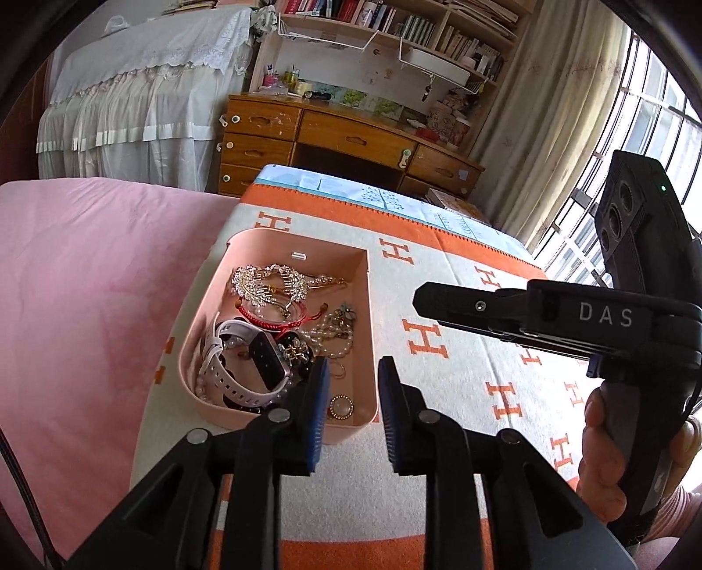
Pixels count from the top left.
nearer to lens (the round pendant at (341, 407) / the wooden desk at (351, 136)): the round pendant
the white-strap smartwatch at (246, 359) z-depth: 19.7 cm
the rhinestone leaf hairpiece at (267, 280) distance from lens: 25.7 cm
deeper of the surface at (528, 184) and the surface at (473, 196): the surface at (473, 196)
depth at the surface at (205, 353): 15.1 cm
